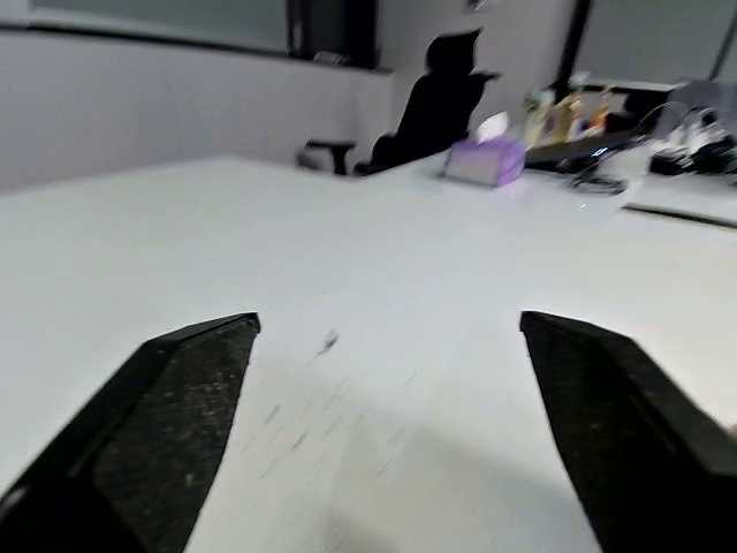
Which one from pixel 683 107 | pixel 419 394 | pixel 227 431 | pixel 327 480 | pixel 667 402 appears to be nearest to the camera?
pixel 667 402

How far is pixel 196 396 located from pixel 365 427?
0.102 metres

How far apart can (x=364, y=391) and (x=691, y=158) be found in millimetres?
1131

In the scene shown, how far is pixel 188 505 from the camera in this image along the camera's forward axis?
0.064 m

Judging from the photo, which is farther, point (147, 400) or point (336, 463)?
point (336, 463)

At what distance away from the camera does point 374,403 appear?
17.1 cm

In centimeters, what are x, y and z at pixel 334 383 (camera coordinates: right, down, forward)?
(-2.4, 4.4, 18.2)

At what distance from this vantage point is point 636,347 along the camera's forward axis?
6.5 centimetres

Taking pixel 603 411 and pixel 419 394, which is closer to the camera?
pixel 603 411

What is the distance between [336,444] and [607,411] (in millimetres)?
114

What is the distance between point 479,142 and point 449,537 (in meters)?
0.574

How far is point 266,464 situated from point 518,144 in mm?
623

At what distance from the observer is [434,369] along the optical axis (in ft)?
0.642

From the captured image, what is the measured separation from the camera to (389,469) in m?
0.140

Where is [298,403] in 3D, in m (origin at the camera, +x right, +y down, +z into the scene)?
(-0.039, 0.050, 0.168)

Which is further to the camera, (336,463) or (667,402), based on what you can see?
(336,463)

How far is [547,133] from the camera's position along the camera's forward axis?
1.024 metres

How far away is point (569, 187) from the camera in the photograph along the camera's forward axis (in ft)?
2.069

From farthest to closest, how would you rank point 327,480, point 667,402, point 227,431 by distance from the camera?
1. point 327,480
2. point 227,431
3. point 667,402

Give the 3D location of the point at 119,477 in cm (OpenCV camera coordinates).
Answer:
(-3.7, 2.5, 5.0)

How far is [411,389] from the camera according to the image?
181 mm

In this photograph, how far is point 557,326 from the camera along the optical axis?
0.081m
